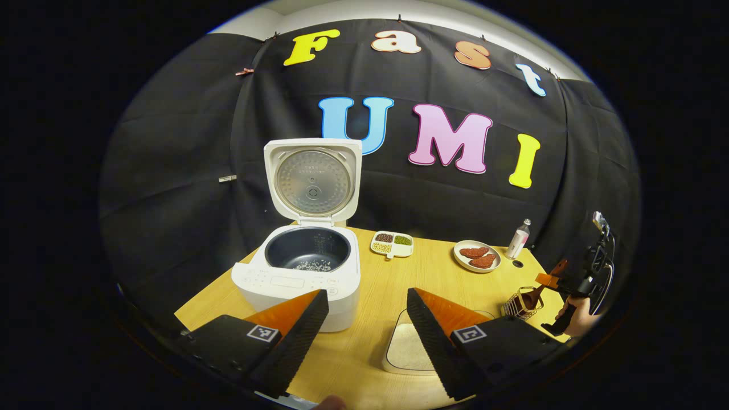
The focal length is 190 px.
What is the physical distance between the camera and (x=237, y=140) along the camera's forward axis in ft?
2.370

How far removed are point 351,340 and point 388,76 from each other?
1.024 metres

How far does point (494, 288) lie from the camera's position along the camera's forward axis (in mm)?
418

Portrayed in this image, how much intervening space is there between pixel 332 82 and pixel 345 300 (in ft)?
2.988

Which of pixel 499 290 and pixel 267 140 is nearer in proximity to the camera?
pixel 499 290

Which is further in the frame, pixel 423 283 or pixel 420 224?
pixel 420 224

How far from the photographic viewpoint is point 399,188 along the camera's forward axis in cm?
75.5

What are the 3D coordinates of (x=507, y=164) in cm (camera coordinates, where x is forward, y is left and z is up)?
(59.3, -62.2, 22.2)

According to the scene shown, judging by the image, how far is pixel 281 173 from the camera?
411 millimetres

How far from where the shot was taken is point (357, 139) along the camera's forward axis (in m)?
0.718

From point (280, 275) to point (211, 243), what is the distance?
820 mm

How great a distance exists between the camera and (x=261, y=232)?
35.87 inches

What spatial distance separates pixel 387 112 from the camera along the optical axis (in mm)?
656

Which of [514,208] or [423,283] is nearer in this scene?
[423,283]

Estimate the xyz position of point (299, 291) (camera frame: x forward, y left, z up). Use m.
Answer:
(0.228, 0.097, -0.137)

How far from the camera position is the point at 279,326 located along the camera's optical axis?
0.079 metres

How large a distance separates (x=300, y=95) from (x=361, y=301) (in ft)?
3.184

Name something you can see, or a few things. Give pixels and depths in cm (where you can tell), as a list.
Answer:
- bottle (518,239): 51.1 cm
- dark inner pot (307,250): 49.2 cm
- wire chopstick holder (515,307)
- rice cooker (299,273): 26.2 cm
- bench (376,285): 47.1 cm
